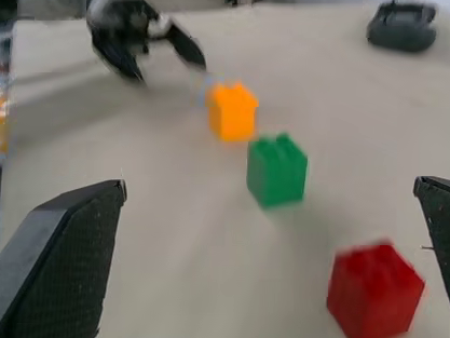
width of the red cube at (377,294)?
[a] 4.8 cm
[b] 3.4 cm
a
